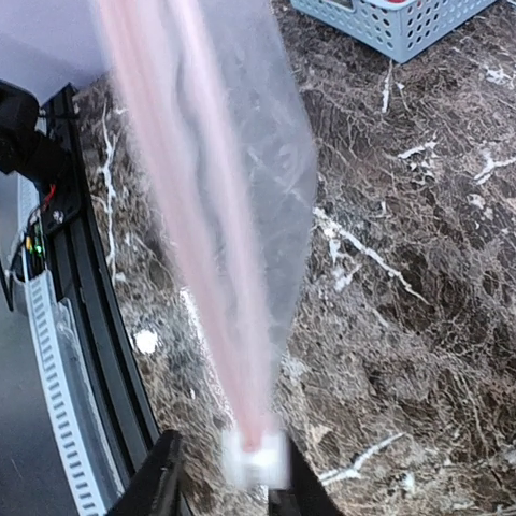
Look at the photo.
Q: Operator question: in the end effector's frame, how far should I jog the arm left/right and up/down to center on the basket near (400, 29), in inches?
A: 6.4 right; 6.4 up
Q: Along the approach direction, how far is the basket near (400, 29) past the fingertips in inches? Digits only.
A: 10.9
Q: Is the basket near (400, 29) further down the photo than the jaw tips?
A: no
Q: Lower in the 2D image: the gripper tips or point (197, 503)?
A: point (197, 503)
